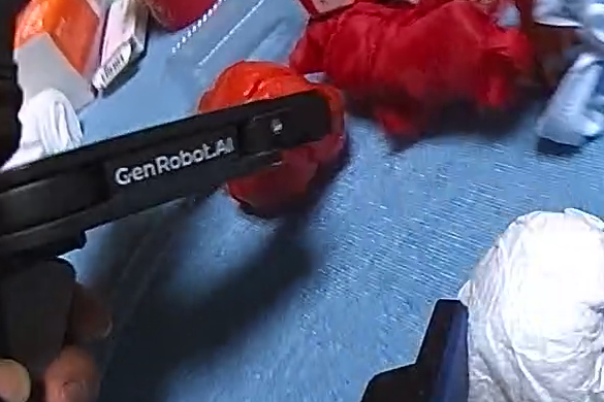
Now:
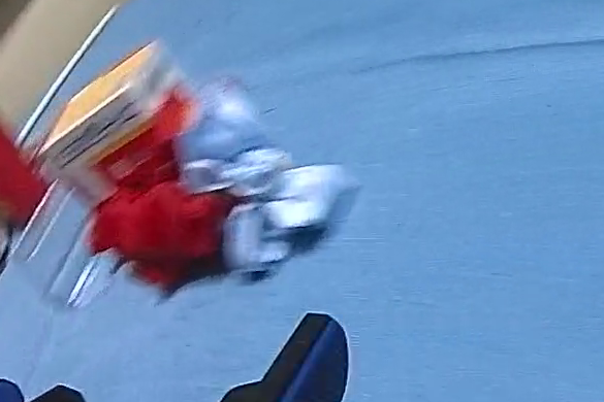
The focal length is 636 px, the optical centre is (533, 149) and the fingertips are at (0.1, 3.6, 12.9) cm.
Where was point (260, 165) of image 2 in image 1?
out of view
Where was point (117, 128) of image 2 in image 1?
out of view
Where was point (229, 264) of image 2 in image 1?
[532, 126]
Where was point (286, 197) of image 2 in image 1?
out of view
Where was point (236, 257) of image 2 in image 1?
[558, 119]
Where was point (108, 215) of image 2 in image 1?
[341, 29]
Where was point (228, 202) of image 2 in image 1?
[560, 46]
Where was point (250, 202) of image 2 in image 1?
[601, 53]
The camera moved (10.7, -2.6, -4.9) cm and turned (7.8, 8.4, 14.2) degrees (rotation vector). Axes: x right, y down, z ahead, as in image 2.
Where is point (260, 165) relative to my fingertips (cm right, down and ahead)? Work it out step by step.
In image 1: out of view, so can't triangulate
Estimated depth ≈ 24.7 cm
Right of the camera ≈ -11.3 cm
Down from the camera ≈ 0.6 cm
From the fingertips = (right, down, depth) - fingertips = (-11.3, 0.6, 24.7) - (0.1, 3.6, 12.9) = (-11.4, -3.0, 11.8) cm
Between the fingers? no
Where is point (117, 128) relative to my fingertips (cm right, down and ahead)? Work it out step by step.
In image 1: out of view, so can't triangulate
Estimated depth ≈ 26.5 cm
Right of the camera ≈ -20.5 cm
Down from the camera ≈ -1.1 cm
From the fingertips = (right, down, depth) - fingertips = (-20.5, -1.1, 26.5) - (0.1, 3.6, 12.9) = (-20.6, -4.7, 13.6) cm
Between the fingers? no
